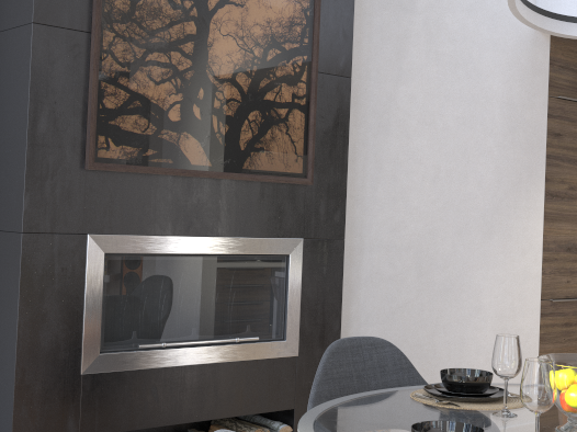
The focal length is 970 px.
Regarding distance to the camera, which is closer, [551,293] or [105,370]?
[105,370]

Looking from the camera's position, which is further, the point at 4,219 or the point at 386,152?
the point at 386,152

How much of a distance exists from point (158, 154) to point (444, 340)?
88.1 inches

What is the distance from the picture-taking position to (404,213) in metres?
5.08

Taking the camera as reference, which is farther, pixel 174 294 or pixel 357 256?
pixel 357 256

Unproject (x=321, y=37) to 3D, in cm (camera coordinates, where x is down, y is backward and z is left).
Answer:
(-79, -428, -15)

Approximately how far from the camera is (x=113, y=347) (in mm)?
3713

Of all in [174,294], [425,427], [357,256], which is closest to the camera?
[425,427]

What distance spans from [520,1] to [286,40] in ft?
5.55

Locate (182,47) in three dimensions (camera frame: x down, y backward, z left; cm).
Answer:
(-66, -383, 41)

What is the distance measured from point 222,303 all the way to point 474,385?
144cm

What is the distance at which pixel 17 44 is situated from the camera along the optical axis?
3566 mm

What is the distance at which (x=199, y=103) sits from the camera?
388 cm

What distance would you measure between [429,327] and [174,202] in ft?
6.36

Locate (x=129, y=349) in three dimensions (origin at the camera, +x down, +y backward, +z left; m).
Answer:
(0.50, -3.76, 0.59)

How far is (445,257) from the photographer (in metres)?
5.29

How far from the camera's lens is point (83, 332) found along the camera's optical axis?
11.9ft

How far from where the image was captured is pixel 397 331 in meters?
5.07

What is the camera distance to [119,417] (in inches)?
147

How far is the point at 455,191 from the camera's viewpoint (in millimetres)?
5329

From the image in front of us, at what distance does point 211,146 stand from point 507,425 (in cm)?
185

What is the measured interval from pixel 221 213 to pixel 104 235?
0.52 m

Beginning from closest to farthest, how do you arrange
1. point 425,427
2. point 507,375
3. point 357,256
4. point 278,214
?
point 425,427, point 507,375, point 278,214, point 357,256
